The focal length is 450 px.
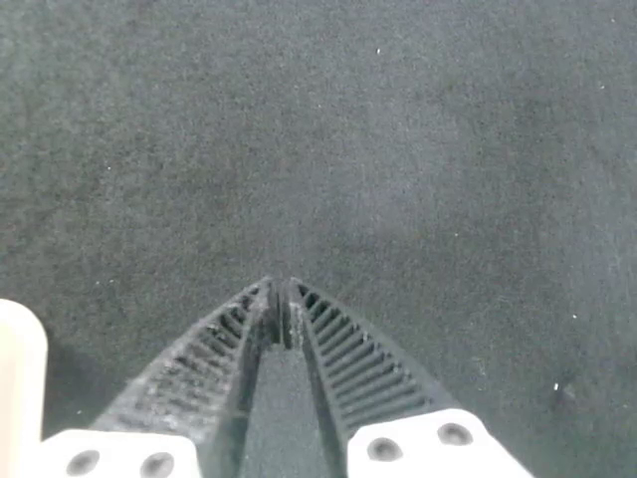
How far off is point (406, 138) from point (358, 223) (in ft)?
0.148

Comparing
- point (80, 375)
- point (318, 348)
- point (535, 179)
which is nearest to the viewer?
point (318, 348)

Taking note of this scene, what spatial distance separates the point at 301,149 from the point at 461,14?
0.106m

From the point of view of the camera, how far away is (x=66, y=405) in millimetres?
160

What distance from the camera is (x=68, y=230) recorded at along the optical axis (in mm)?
171

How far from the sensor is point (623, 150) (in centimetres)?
22.1

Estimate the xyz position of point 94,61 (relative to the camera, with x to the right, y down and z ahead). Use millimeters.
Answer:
(-96, -73, 186)

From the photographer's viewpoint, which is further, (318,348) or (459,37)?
(459,37)

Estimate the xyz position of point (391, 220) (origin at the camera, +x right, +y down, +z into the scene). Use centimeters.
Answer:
(2.7, -0.8, 19.2)

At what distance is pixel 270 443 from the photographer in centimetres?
17.0

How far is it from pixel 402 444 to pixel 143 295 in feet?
0.410

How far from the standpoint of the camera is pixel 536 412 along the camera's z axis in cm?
19.2

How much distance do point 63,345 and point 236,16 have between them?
15.1cm

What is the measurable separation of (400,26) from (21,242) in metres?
0.184

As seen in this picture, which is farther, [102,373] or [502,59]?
[502,59]

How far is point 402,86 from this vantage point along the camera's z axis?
0.670ft

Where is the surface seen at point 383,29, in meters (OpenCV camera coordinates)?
(0.026, -0.097, 0.208)

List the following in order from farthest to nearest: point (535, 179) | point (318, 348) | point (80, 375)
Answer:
point (535, 179), point (80, 375), point (318, 348)

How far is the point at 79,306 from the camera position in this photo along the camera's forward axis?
0.166 meters

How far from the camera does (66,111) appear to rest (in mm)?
180

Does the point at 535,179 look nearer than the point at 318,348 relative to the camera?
No

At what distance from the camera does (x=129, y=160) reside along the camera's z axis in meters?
0.179

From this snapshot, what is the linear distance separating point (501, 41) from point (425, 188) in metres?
0.086
